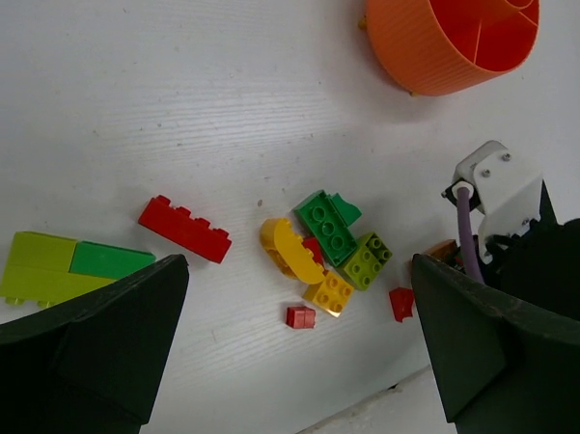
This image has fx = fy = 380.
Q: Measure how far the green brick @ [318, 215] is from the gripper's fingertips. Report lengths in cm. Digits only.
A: 18.9
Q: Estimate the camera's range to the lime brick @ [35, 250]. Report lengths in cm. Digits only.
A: 22.2
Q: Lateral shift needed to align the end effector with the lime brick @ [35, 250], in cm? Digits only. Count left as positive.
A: 15.8
